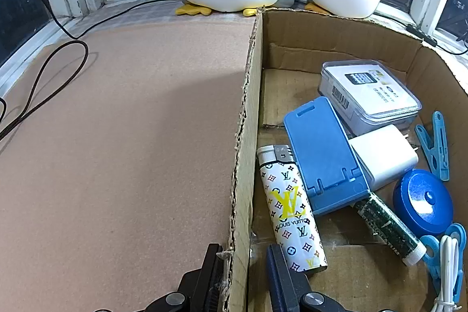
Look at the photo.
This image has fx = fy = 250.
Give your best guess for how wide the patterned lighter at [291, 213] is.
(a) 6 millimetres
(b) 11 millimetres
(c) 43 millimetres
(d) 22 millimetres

(d) 22 millimetres

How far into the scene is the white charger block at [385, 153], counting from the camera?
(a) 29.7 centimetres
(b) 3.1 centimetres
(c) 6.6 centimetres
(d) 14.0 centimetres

(d) 14.0 centimetres

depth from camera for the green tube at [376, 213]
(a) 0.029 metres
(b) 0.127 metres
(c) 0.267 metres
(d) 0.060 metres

(b) 0.127 metres

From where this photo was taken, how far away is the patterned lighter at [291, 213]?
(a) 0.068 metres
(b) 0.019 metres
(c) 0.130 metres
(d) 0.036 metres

(c) 0.130 metres

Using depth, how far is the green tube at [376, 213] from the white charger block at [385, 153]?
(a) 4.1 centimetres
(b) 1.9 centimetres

(a) 4.1 centimetres

